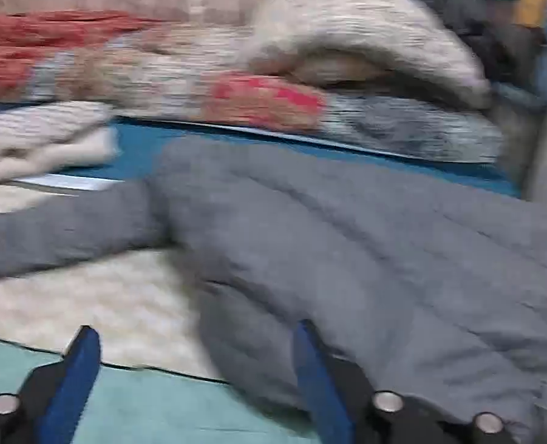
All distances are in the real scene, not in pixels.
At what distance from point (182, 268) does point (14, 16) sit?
1191 mm

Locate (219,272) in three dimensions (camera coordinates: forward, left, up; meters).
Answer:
(0.274, 0.040, -0.037)

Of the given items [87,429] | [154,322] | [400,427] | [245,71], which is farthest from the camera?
[245,71]

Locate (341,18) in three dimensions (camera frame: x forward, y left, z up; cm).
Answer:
(75.0, -17.3, 45.4)

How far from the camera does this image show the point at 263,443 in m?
0.211

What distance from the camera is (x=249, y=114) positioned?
743 mm

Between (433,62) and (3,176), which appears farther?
(433,62)

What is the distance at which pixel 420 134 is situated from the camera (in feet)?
2.559

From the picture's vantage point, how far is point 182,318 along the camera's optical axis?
29.7cm

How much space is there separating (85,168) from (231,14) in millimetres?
988

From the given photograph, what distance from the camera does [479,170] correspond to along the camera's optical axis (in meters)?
0.792

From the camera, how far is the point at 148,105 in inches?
28.58

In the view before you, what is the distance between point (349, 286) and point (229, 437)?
133mm

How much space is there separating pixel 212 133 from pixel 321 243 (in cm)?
50.3

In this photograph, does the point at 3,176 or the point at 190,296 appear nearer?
the point at 190,296

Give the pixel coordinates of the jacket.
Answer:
[373, 249]

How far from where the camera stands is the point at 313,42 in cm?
76.5

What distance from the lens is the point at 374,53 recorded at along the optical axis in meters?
0.762
